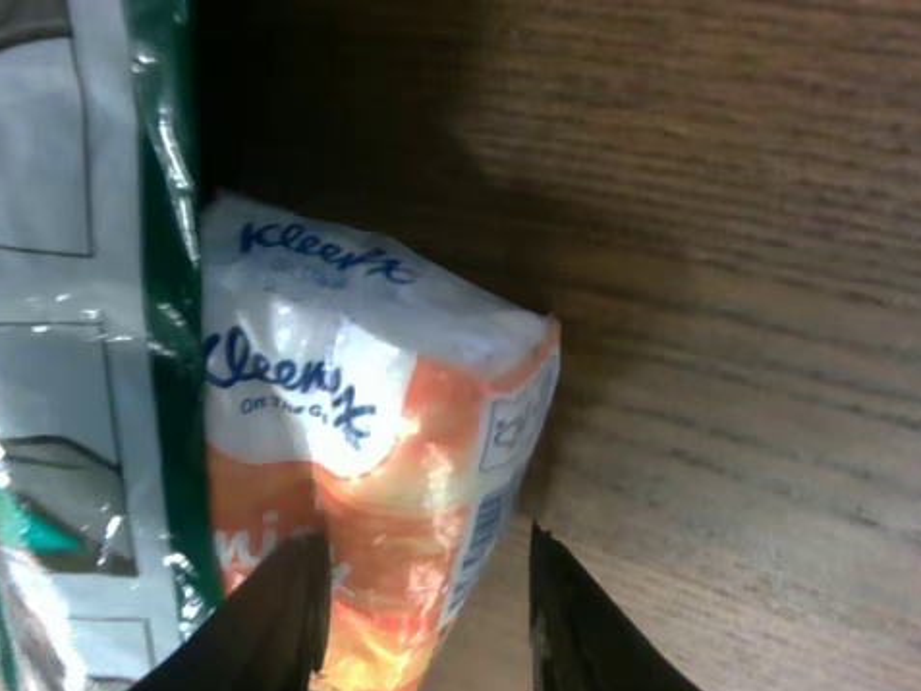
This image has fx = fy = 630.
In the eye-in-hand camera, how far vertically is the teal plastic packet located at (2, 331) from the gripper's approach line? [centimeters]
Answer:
up by 4.2
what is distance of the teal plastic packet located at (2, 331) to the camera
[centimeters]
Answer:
7.3
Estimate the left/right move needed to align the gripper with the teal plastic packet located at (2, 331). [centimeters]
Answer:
left by 4.8
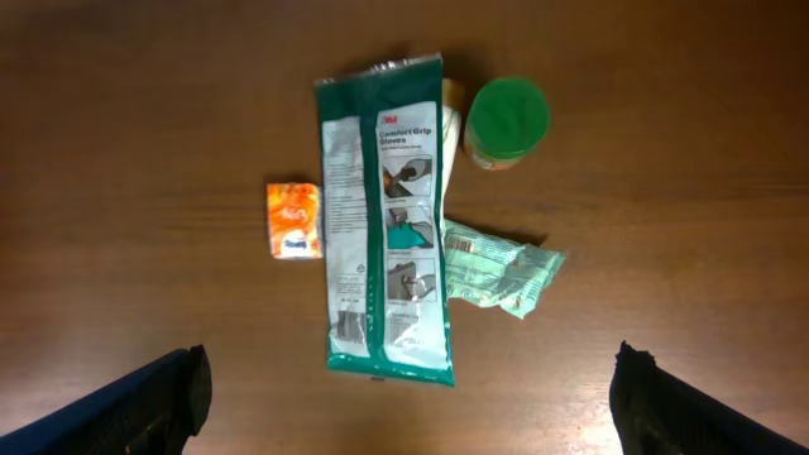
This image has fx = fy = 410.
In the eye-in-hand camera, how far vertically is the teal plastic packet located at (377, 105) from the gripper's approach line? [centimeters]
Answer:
up by 1.2
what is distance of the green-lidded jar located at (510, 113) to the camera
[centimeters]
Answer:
34.2
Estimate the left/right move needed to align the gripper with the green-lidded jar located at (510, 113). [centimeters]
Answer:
right by 8.9
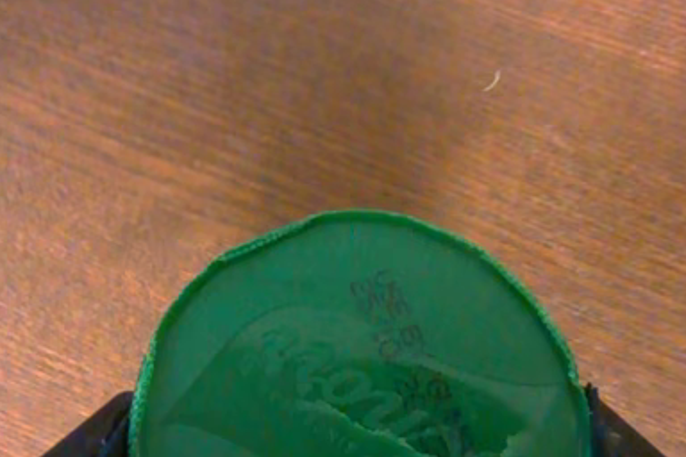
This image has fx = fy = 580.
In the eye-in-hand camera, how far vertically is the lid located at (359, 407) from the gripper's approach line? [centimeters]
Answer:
up by 1.8
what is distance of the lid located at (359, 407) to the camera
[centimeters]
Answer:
7.4
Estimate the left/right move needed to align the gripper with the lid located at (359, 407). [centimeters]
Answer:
right by 0.2
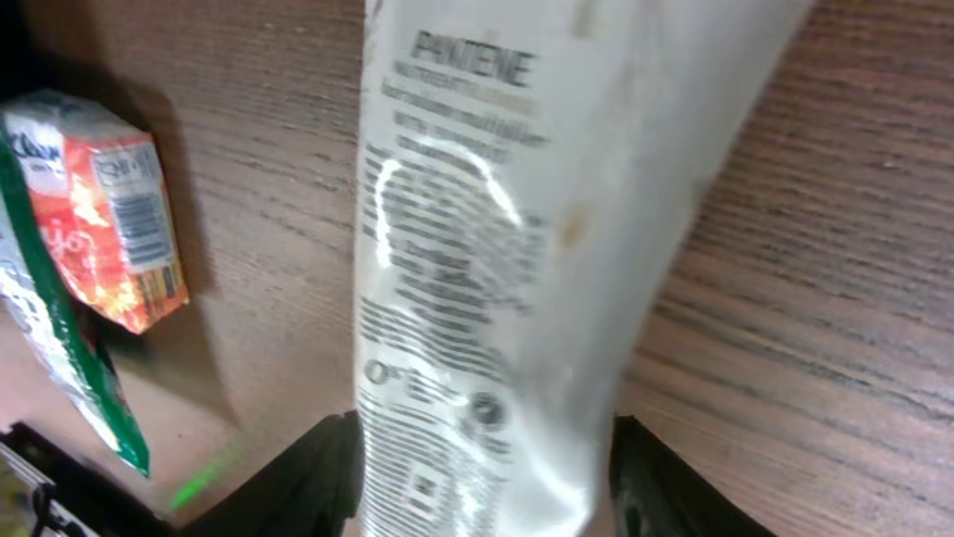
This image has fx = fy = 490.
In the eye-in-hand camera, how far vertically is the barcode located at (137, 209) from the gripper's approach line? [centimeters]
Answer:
up by 2.2
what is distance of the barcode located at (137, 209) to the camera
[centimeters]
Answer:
16.1
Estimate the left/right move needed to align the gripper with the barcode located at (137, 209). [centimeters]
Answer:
left by 11.3
